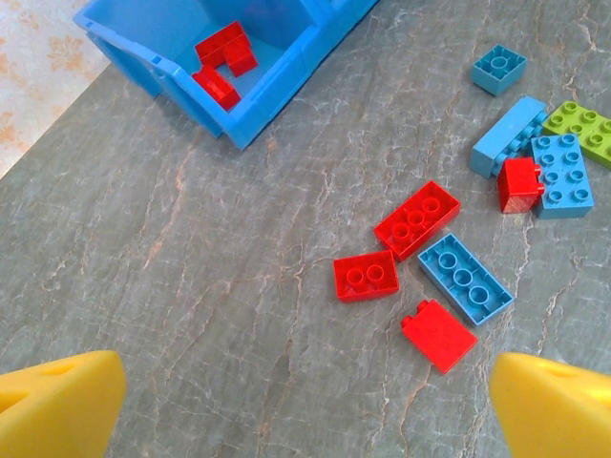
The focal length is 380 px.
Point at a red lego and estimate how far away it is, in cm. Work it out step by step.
Position in the image: (437, 334)
Endpoints: (420, 351), (453, 318)
Size in the image = √((453 − 420)² + (351 − 318)²) = 47 px
True size ≈ 3.2 cm
Distance from the camera = focal length × true size ÷ size in the image = 380 × 3.2 ÷ 47 = 25.9 cm
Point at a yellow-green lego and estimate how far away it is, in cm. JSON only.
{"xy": [571, 118], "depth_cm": 30.5}
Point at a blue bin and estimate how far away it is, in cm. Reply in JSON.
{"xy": [149, 38], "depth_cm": 47.4}
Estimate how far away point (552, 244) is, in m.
0.280
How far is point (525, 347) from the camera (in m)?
0.259
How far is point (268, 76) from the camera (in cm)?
36.4
